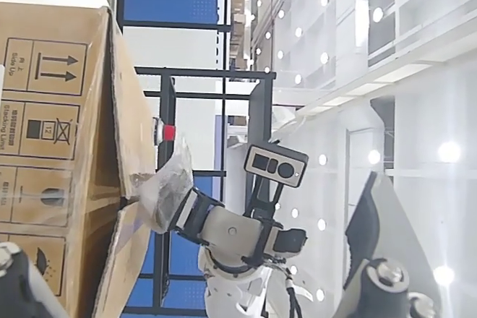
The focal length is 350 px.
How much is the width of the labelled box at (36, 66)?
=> Roughly 1.2 inches.
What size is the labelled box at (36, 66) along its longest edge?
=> Roughly 1.8 inches.
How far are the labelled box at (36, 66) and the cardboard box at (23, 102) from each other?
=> Roughly 0.9 inches.
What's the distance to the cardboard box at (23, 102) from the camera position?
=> Roughly 7.6 inches.
